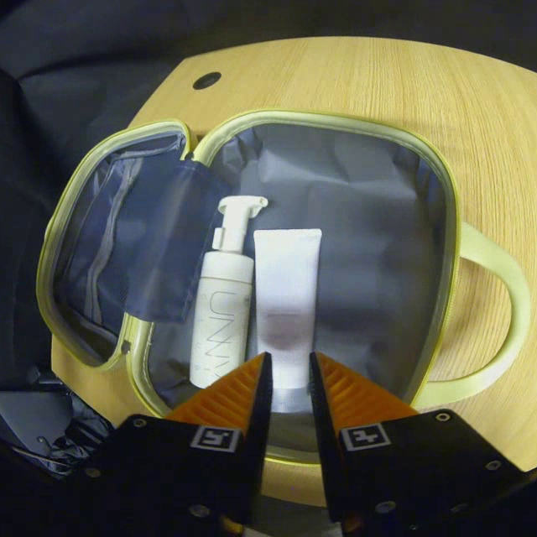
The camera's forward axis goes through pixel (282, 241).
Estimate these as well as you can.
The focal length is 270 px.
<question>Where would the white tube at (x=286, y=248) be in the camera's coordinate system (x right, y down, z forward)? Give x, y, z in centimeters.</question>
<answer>(0.3, 0.5, 22.2)</answer>
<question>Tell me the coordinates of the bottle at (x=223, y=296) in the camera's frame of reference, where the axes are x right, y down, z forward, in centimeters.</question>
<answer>(-4.4, 4.5, 19.3)</answer>
